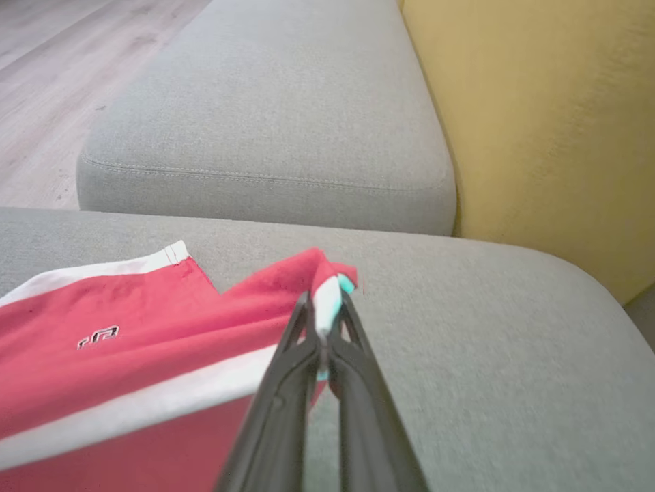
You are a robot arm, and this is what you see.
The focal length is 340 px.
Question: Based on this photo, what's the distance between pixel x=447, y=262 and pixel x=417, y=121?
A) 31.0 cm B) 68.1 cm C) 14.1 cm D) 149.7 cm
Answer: A

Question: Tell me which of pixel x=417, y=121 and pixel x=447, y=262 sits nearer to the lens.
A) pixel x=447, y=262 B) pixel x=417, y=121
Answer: A

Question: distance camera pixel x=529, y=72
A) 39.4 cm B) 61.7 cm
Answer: A

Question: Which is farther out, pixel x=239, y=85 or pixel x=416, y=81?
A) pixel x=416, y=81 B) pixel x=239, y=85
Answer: A

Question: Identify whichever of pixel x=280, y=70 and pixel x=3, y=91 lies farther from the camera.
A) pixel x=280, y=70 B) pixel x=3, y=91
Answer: B

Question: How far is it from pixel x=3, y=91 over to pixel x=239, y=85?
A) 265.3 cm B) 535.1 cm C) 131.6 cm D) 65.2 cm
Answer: C

